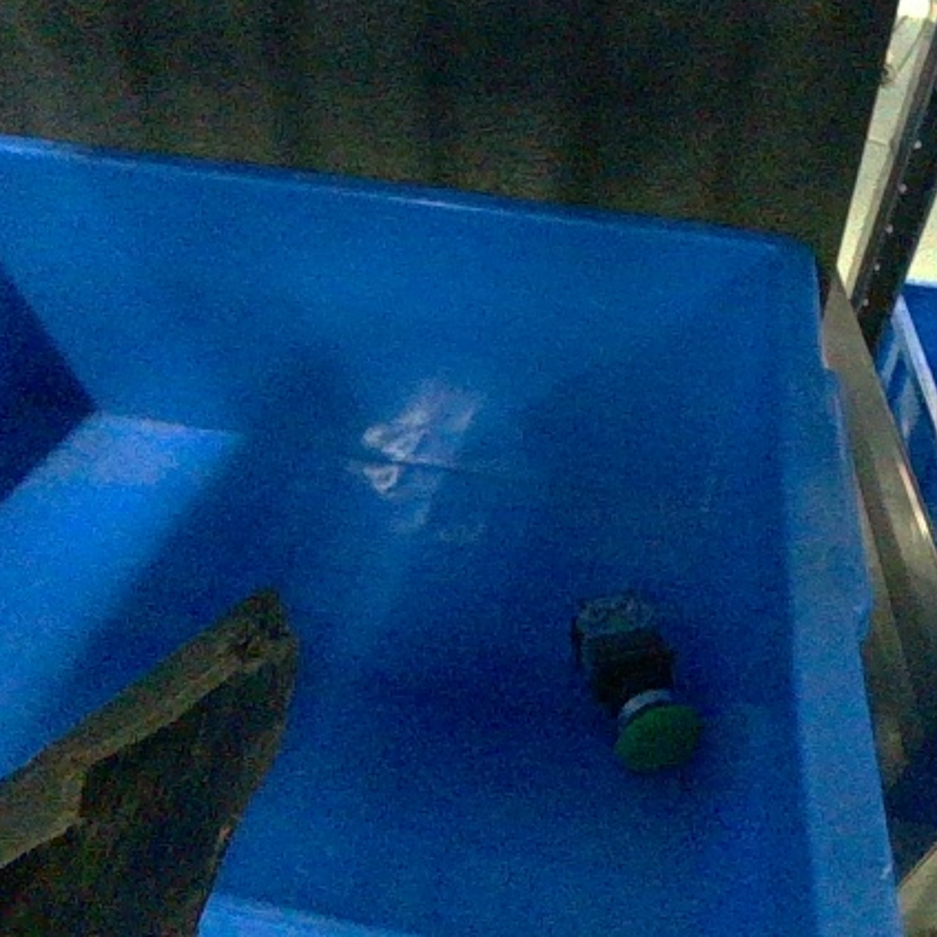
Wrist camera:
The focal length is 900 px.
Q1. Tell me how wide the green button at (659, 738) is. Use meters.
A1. 0.035 m.

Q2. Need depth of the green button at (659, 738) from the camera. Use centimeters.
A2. 35.8 cm.

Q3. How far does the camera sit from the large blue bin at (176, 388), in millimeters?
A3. 513 mm.

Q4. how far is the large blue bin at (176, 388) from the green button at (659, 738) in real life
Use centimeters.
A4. 33.9 cm.

